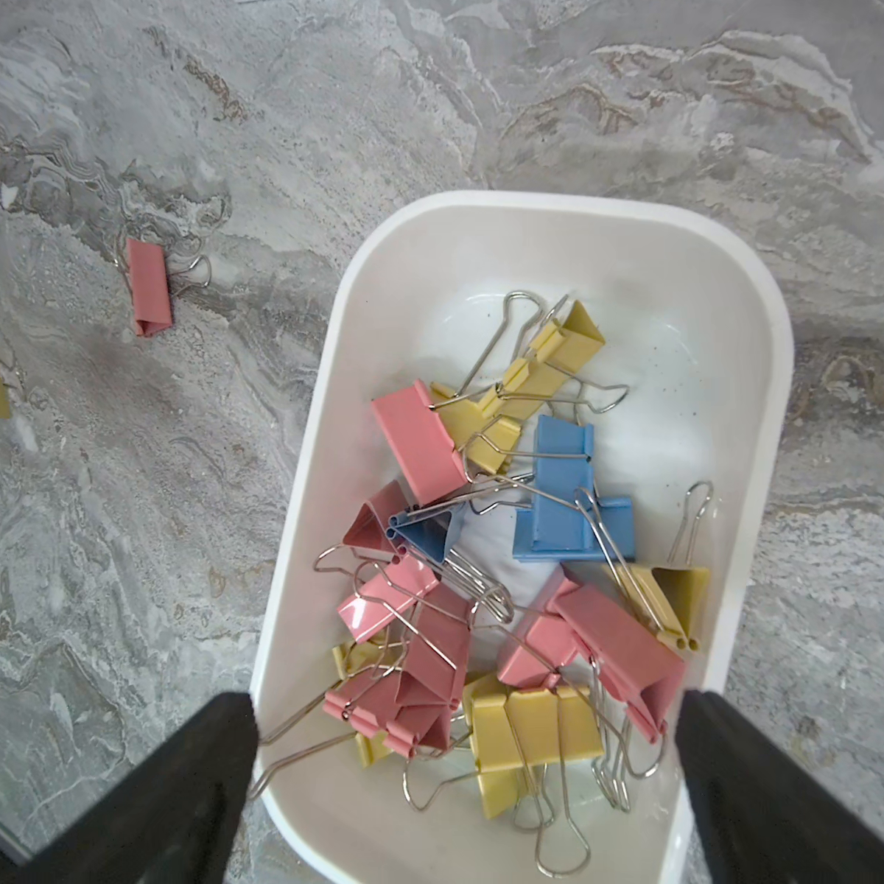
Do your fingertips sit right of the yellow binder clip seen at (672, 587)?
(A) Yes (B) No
B
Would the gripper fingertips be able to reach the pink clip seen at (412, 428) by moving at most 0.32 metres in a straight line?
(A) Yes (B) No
A
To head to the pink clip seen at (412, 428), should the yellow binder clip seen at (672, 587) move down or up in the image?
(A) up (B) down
A
